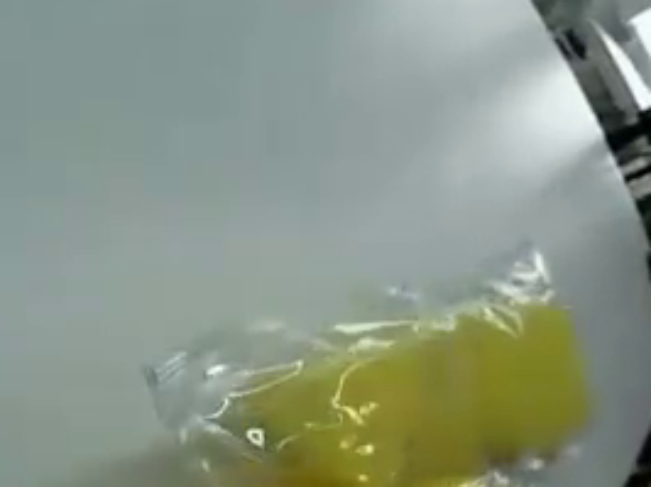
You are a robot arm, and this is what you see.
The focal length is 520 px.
1. Depth reading at the point at [20, 434]?
0.113 metres
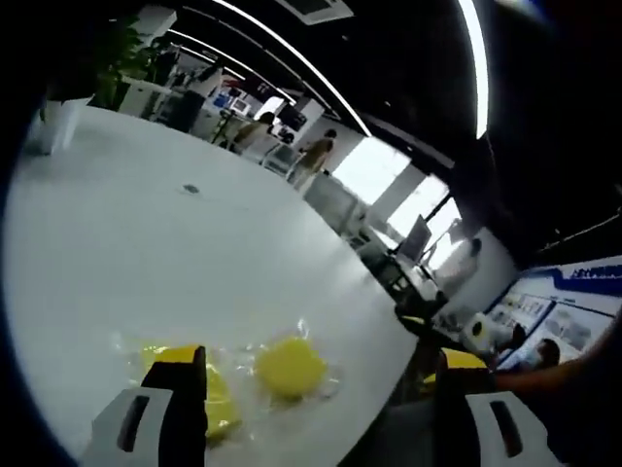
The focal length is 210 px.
2. Depth reading at the point at [302, 388]?
0.203 metres
